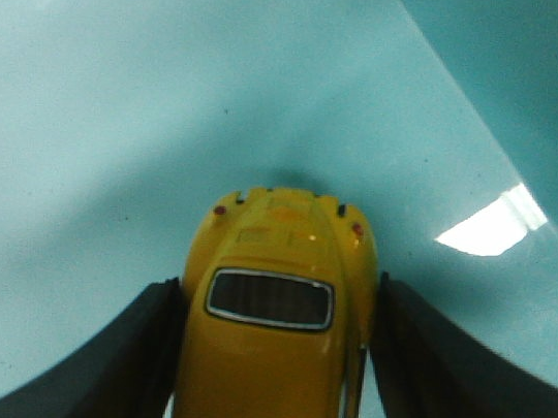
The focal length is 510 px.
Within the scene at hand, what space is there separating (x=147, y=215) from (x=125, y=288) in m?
0.03

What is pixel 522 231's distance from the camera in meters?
0.15

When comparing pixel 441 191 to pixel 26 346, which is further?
pixel 26 346

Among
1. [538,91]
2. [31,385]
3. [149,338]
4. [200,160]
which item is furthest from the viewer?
[200,160]

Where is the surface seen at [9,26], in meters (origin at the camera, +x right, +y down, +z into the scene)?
(-0.088, -0.060, 0.166)

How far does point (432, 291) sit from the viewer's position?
155 millimetres

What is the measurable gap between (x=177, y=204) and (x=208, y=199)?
1.1cm

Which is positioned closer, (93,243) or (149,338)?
(149,338)

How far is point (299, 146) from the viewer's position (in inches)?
6.16

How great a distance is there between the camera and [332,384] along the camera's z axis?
9.8 cm

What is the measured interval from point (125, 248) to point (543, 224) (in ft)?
0.42

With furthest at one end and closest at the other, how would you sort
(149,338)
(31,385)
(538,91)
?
(538,91) > (149,338) > (31,385)

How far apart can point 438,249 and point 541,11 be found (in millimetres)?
71

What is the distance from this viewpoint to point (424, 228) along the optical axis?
6.04 inches

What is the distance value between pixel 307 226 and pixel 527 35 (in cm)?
8.3

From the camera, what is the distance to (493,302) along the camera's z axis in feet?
0.50

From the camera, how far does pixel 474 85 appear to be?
14.5 centimetres

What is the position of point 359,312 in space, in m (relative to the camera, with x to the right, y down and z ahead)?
(0.018, 0.023, 0.115)

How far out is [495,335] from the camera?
0.504ft

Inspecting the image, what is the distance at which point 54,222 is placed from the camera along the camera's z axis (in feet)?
0.56

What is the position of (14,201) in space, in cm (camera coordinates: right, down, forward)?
(-9.0, -0.2, 17.3)

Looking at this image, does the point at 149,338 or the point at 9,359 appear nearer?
the point at 149,338

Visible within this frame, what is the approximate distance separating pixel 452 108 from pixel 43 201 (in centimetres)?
13.4
